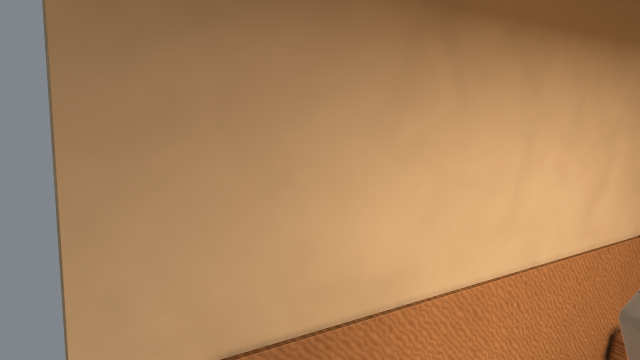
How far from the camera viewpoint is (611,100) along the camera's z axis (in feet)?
6.901

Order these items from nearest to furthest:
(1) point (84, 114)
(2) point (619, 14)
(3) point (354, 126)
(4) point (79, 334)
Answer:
(1) point (84, 114) → (4) point (79, 334) → (3) point (354, 126) → (2) point (619, 14)

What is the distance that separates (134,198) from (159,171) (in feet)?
0.263

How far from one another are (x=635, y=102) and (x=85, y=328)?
2472mm

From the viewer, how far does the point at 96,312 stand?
3.416 ft

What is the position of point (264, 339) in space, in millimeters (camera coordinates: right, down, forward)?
(-157, 453, 1316)

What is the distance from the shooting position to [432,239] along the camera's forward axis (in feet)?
5.332

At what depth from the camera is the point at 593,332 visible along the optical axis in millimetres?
2490

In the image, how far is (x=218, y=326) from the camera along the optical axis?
1224mm

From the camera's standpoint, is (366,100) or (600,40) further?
(600,40)

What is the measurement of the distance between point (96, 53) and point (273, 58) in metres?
0.399

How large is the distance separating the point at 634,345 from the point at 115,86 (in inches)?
42.14

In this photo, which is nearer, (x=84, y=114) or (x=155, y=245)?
(x=84, y=114)

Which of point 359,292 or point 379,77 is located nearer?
point 379,77

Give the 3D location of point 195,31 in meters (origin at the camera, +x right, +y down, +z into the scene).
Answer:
(-0.276, -0.329, 1.028)

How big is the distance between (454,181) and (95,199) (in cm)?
114.2

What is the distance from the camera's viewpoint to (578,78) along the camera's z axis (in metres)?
1.915

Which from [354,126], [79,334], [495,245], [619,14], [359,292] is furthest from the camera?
[619,14]

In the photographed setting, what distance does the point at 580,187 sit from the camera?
83.40 inches

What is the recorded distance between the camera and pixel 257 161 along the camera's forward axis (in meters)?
1.182

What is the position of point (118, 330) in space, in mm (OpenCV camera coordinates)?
(-468, 350, 1078)

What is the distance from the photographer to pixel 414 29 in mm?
1374

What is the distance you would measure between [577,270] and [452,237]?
965mm
